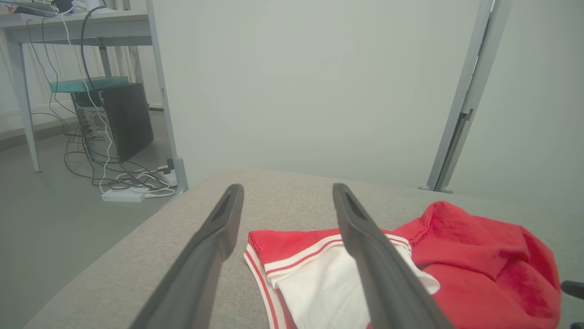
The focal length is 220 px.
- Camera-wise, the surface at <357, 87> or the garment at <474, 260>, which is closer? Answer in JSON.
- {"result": "garment at <474, 260>"}
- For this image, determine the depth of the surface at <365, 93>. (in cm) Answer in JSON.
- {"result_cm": 69.0}
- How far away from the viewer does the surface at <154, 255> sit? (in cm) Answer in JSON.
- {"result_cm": 28.2}
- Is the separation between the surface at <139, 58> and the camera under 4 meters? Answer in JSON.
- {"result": true}
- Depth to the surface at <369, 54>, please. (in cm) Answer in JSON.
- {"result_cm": 64.4}
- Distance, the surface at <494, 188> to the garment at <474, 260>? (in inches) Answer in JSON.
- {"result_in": 28.7}
